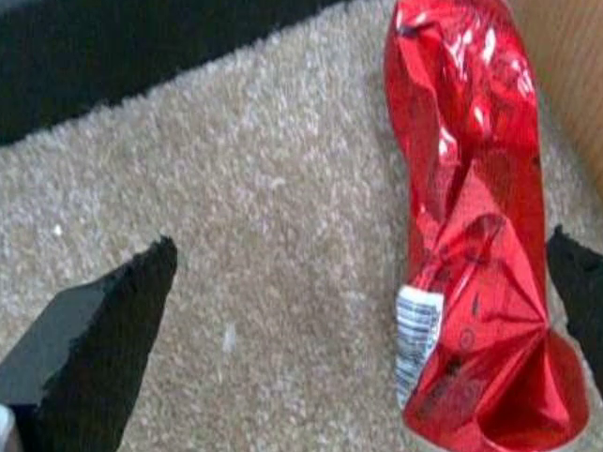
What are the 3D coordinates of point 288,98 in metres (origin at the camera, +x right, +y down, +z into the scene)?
(-0.006, -0.047, 0.227)

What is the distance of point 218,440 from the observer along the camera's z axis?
0.17 metres

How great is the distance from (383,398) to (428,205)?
60 millimetres

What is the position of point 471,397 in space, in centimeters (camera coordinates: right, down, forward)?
(4.9, 3.7, 12.7)

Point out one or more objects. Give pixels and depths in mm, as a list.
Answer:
- black baseboard (111, 30): 205 mm
- crushed red can (476, 227): 145 mm

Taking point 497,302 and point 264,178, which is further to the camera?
point 264,178

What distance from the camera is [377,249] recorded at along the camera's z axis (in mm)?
197

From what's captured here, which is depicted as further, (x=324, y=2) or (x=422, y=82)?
(x=324, y=2)

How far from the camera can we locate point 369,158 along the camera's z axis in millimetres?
212

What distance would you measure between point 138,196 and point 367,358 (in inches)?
4.65

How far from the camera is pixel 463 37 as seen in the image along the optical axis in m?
0.17

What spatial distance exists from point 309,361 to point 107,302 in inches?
4.06

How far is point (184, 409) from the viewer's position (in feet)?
0.59

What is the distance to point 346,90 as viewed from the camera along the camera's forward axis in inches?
8.89

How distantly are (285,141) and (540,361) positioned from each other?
13.4cm

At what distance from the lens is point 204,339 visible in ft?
0.62

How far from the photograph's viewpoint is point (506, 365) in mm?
126
